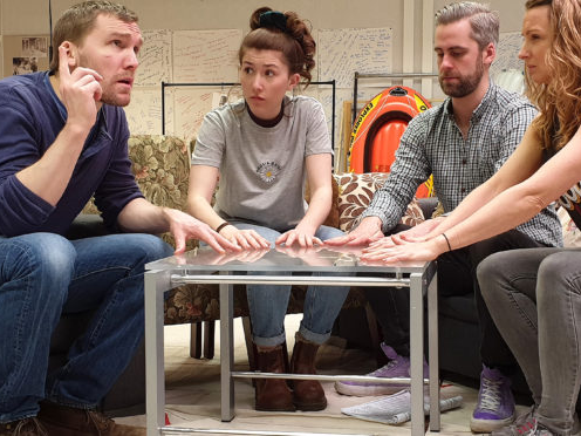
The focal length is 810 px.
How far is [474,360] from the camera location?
2.35m

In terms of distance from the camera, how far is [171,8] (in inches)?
279

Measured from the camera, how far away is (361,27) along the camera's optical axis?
21.9 ft

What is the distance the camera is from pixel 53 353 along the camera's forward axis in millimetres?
1912

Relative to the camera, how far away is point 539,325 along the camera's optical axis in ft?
5.58

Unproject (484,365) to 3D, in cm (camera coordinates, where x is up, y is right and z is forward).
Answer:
(-38, 50, 208)

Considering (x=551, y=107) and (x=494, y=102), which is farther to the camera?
(x=494, y=102)

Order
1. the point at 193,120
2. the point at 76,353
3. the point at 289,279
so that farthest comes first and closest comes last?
the point at 193,120
the point at 76,353
the point at 289,279

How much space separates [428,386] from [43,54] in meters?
6.15

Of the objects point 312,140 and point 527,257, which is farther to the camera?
point 312,140

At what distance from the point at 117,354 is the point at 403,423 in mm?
765

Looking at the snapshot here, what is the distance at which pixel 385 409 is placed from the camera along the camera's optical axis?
86.2 inches

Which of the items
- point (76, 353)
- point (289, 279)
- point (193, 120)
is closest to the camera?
point (289, 279)

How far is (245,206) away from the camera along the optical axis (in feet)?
7.79

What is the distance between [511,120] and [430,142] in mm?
257

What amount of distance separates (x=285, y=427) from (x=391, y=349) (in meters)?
0.50

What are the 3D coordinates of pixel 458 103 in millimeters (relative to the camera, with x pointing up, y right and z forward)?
(341, 502, 2395)

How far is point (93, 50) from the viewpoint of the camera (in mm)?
1896

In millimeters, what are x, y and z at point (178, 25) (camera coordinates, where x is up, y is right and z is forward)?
(1680, -974, 7075)

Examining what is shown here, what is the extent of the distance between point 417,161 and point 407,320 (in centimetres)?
49

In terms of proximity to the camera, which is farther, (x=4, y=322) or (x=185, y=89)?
(x=185, y=89)

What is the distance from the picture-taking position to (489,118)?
235cm

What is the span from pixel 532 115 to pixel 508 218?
0.71m
